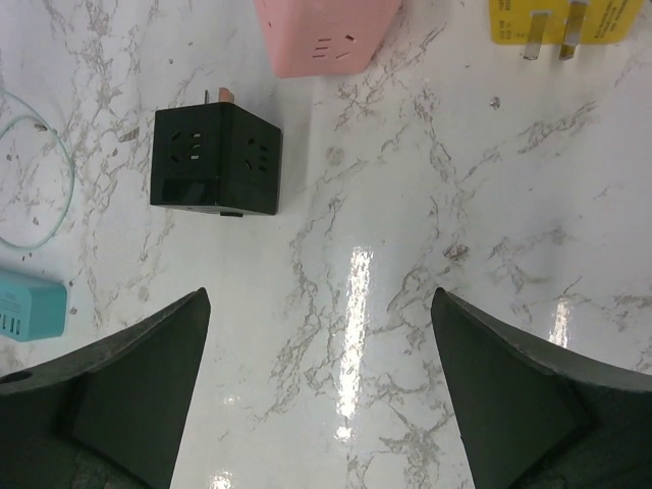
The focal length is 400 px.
Q: To get my fingers lined up with the blue charger, which way and how far do I move sideways? Measure in cm. Round it.
A: left by 25
Q: Would a 17 cm advance of the TCP along its approach vector fall short of the pink plug block?
A: no
Q: Along the approach axis only, how far from the fingertips to the black cube socket? Measure in cm. Round it. Leave out the unit.
A: 10
Q: Quick one: depth of the blue charger? Measure in cm. Round it. Leave out the unit.
A: 34
Q: Find the left/right offset of the black cube socket relative to the tips of the gripper. Measure in cm. Round it.
A: left by 6
